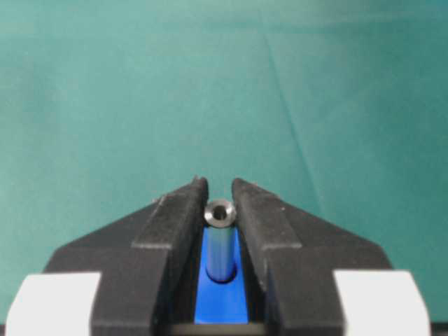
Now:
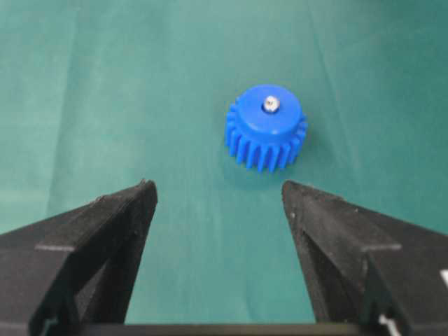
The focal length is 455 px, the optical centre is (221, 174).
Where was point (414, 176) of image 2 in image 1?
out of view
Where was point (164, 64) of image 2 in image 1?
[51, 165]
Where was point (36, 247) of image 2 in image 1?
on the gripper
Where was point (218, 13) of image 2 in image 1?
[138, 70]
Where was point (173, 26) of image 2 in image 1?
[68, 97]
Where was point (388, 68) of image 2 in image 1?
[394, 142]
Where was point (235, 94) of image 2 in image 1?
hidden
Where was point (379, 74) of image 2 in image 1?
[381, 154]
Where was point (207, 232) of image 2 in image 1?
out of view
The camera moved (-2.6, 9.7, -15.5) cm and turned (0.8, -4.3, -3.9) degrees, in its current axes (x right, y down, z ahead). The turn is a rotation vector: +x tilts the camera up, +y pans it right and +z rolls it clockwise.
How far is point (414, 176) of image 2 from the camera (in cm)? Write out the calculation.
Same point in image 1: out of view, so can't triangulate
Estimated depth ≈ 38.5 cm
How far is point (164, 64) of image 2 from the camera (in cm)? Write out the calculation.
Same point in image 1: (51, 165)
Lens distortion: small
Corrected for the turn = (51, 165) rotated by (-0.8, 4.3, 3.9) degrees = (90, 161)
Shift in y = 161 − 64 = 97 px
Pixels from centre = 161 − 174 = -13 px
Depth = (focal length × move down − pixels from centre × move ahead) / shift = (455 × 9.7 − (-13) × (-15.5)) / 97 = (4413.5 − 201.5) / 97 = 4212 / 97 = 43.4 cm
